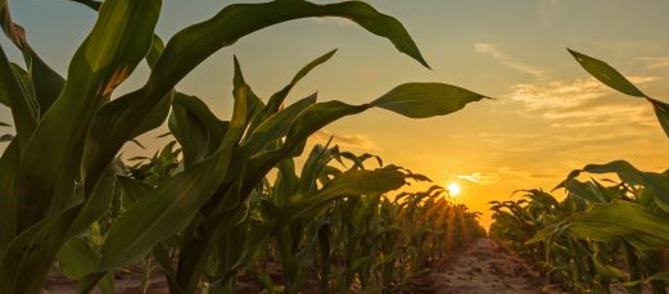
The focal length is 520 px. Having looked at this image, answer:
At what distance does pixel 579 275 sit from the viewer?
4605 mm

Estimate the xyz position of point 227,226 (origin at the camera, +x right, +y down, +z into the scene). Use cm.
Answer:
(-23, 17, 111)

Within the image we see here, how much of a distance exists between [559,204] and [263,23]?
427cm

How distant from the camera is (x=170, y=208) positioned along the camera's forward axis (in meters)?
0.90

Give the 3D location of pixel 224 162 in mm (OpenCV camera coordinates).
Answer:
(-194, 27, 916)

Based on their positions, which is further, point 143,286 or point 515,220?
point 515,220

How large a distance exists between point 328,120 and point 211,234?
1.14ft

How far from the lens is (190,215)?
90cm

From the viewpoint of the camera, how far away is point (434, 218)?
839 cm

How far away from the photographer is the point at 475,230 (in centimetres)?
2352

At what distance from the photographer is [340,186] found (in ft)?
4.19

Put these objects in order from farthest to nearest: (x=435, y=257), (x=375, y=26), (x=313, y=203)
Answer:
(x=435, y=257)
(x=313, y=203)
(x=375, y=26)

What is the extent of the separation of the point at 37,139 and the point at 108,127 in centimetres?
11

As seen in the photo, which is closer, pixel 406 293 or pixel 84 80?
pixel 84 80

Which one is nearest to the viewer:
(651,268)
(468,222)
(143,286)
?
(651,268)

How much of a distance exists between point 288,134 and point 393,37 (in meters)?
0.32

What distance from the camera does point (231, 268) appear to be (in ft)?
3.85

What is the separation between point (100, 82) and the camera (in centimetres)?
77

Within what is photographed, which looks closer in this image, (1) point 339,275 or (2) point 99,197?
(2) point 99,197

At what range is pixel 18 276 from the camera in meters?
0.81

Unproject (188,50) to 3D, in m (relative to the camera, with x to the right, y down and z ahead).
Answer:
(-0.22, -0.15, 0.80)

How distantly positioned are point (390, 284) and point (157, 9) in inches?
164

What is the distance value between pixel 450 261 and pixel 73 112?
10.4 metres
